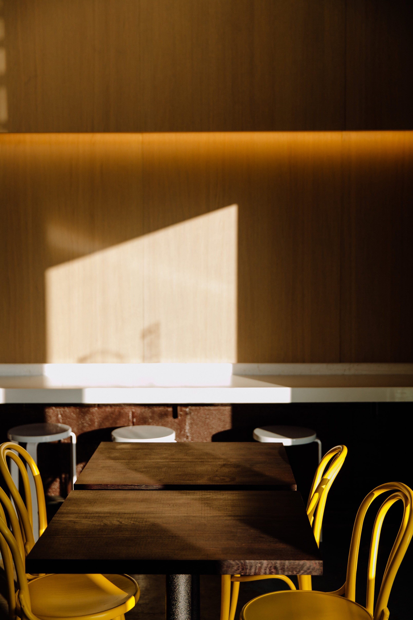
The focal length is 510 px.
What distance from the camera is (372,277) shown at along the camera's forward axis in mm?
3594

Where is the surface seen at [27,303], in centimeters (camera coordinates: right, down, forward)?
(-128, -5, 365)

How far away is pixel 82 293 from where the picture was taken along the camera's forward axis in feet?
12.0

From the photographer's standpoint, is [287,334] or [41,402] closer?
[41,402]

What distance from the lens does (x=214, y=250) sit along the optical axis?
3.64 meters

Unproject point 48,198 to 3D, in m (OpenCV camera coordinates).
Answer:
(-1.13, -0.80, 3.64)

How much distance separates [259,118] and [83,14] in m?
1.33

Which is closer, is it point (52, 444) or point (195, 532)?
point (195, 532)

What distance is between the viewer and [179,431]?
10.2ft

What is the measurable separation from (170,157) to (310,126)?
100 centimetres

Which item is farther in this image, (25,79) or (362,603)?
(25,79)

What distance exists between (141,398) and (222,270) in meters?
1.20

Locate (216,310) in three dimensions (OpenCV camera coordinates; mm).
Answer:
(73, 3, 3645)

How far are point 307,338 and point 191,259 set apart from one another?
3.29 feet

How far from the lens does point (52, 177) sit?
3.64 metres

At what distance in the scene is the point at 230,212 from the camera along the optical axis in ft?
11.9

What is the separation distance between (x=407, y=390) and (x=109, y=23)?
292 centimetres

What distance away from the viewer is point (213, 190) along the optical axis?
11.9 ft

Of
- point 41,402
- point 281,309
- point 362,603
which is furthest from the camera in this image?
point 281,309

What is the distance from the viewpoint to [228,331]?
3.64m

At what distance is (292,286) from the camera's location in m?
3.61

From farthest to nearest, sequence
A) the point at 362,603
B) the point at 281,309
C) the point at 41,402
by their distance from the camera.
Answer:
the point at 281,309, the point at 41,402, the point at 362,603

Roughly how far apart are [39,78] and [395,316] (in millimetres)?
2883
